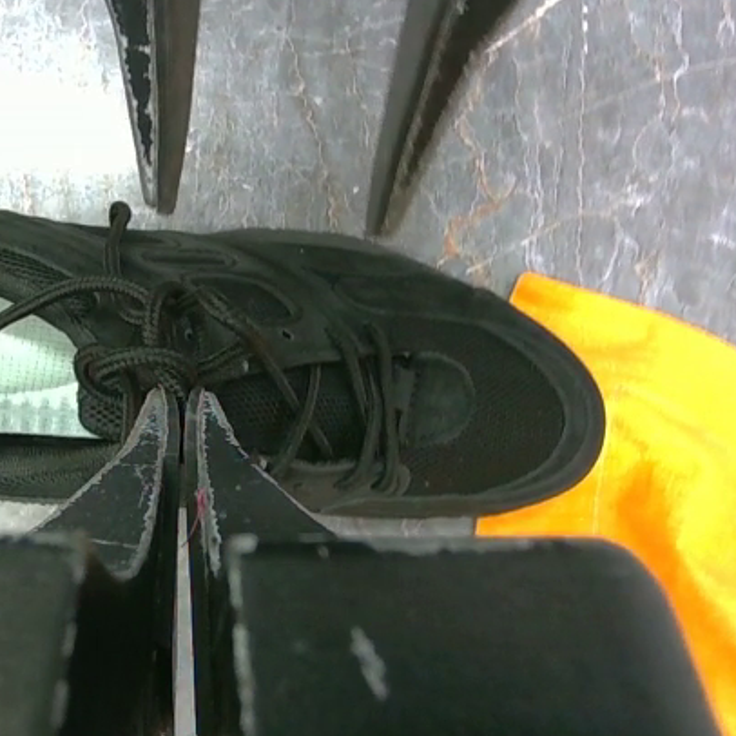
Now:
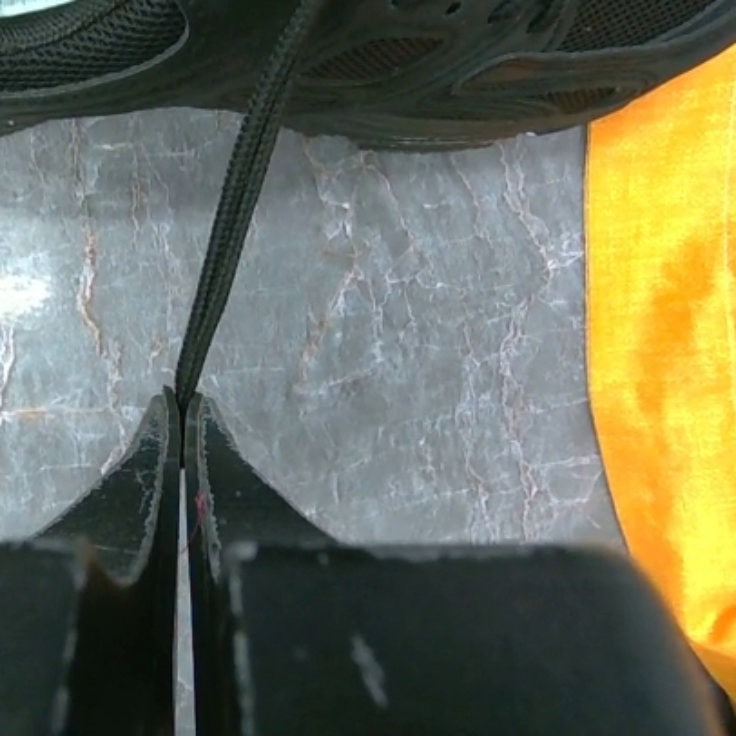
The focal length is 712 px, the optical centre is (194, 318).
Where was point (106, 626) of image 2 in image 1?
on the gripper
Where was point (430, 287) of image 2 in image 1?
hidden
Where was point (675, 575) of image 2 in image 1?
out of view
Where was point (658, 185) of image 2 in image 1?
hidden
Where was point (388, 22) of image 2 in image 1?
hidden
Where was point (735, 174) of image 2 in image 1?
hidden
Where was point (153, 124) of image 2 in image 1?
hidden
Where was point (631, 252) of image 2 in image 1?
hidden
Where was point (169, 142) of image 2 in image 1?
hidden
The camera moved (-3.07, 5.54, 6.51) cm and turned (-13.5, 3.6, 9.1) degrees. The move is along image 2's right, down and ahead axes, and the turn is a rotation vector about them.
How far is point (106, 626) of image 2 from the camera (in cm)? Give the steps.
Match in image 1: it moves with the camera, so can't triangulate
Depth: about 4.4 cm
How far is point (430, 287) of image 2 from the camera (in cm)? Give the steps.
Match in image 1: hidden, so can't triangulate
Depth: about 24.4 cm
